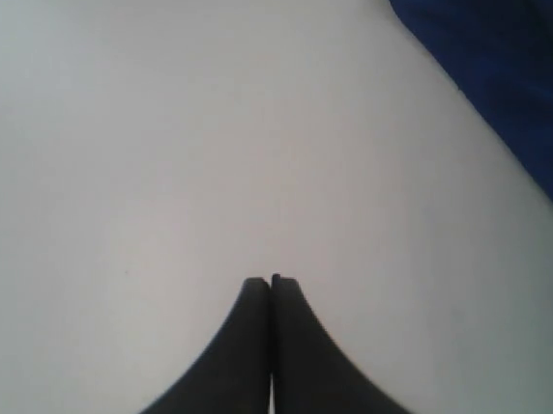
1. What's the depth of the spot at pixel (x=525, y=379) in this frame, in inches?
12.1 in
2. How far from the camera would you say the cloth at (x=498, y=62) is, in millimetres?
345 mm
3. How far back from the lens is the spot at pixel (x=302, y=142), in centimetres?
35.2 cm
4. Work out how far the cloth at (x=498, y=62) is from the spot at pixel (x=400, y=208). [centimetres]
12.8 cm
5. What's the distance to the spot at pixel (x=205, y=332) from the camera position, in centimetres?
32.5 cm
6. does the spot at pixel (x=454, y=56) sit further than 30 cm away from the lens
yep
